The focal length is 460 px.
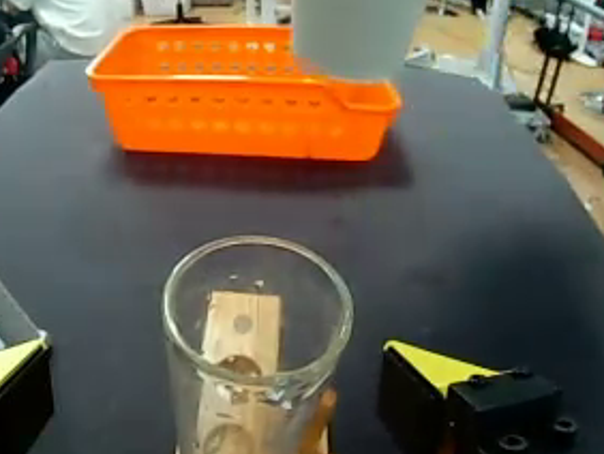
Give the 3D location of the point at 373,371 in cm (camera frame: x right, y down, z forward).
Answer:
(4.8, 9.1, 27.7)

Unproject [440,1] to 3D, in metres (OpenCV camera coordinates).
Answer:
(1.504, -2.220, 4.089)

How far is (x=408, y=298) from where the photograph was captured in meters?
0.325

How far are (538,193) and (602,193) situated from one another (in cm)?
185.0

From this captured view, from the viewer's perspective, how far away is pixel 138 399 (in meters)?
0.244

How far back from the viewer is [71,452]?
209 mm

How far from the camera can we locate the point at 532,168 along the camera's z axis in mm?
474

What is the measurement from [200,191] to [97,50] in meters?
1.440

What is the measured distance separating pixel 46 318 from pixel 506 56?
11.959ft

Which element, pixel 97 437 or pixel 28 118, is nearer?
pixel 97 437

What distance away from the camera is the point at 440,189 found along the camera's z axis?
42.6cm

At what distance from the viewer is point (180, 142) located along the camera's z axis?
42.2 cm

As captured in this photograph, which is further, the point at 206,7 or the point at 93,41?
the point at 206,7

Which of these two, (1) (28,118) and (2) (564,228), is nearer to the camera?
(2) (564,228)

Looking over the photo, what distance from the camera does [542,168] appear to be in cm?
47.9

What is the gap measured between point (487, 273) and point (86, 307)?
305 mm

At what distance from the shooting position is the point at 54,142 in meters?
0.432

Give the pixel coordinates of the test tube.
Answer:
(251,375)
